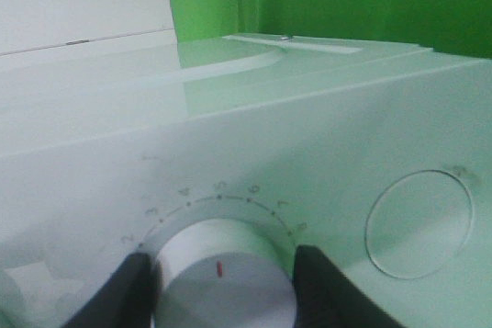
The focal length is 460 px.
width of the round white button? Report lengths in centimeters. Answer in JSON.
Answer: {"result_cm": 3.5}
